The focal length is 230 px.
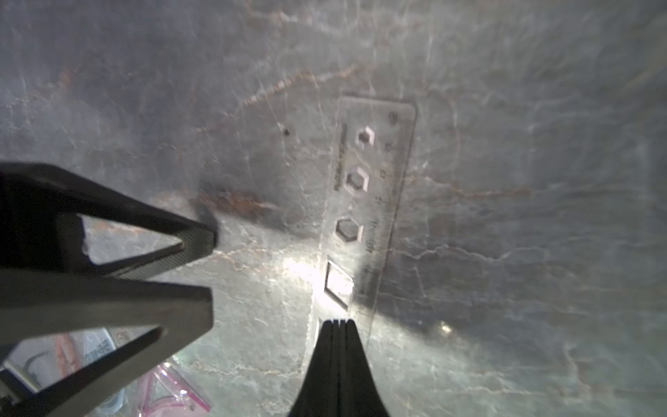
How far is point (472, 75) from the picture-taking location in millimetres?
83

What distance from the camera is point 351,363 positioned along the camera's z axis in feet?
0.236

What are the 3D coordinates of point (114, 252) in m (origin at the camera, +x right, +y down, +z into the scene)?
(-0.168, 0.035, 0.178)

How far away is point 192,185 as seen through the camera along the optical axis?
0.138 meters

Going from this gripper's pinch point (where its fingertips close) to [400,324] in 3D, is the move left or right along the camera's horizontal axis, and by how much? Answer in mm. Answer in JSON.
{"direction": "right", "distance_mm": 29}

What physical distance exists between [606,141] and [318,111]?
0.329 ft

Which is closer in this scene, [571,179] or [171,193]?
[571,179]

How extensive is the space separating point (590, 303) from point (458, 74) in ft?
0.292

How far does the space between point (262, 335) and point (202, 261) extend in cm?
5.6

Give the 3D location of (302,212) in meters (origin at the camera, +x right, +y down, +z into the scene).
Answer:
(-0.016, 0.004, 0.115)

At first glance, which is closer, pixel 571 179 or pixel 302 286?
pixel 571 179

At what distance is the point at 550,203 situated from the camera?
0.268 ft

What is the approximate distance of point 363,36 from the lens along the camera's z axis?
0.304 feet

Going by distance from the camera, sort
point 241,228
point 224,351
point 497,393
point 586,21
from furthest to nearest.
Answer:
1. point 224,351
2. point 241,228
3. point 497,393
4. point 586,21

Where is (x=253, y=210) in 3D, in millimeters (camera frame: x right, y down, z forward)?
(-44, 4, 125)

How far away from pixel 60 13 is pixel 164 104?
0.110 m

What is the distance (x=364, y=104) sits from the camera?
9.7 centimetres

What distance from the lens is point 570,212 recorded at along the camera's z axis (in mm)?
80

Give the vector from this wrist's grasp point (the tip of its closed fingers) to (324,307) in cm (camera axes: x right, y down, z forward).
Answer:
(-0.6, -0.1, 2.3)

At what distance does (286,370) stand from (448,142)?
0.139 metres

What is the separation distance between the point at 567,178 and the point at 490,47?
0.049 metres

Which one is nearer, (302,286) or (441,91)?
(441,91)

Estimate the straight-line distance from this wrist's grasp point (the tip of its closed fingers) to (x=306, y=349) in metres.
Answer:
0.042

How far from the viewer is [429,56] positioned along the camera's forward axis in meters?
0.086

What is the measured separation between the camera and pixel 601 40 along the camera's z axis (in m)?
0.071

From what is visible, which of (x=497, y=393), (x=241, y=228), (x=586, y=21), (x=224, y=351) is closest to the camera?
(x=586, y=21)

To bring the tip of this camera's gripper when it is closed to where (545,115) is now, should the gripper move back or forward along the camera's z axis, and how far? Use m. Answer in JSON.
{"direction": "back", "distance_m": 0.017}
